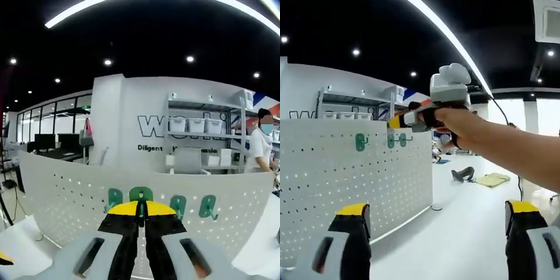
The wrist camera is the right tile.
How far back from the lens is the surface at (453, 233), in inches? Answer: 13.9in
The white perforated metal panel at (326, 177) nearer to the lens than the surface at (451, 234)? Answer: yes
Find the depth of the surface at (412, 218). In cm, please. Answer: 45.8cm
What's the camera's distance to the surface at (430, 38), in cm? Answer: 202.0cm
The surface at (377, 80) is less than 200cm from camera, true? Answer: no
